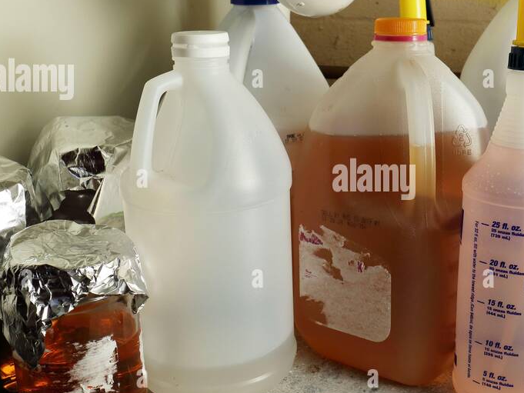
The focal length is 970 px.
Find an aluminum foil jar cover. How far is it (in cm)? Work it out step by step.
Location: (62, 278)
Opposite edges: (0, 314), (130, 239)
Size in the image = sqrt((130 - 0)**2 + (314 - 239)**2) = 150 px
Real size ~ 9.0 cm
Distance = focal length * real size / size in the image = 970 * 9.0 / 150 = 58.2 cm
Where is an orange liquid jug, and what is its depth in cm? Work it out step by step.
Location: (384, 208)
Opposite edges: (369, 370), (402, 19)
Size in the image = sqrt((402 - 369)**2 + (370 - 19)**2) = 353 px
Real size ~ 24.5 cm
Distance = focal length * real size / size in the image = 970 * 24.5 / 353 = 67.3 cm
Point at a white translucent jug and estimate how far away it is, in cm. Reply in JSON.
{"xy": [209, 230], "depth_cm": 64.1}
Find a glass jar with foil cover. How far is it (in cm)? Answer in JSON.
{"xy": [75, 328], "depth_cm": 60.4}
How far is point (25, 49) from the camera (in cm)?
70.0
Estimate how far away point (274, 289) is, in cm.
68.1
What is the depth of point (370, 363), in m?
0.70
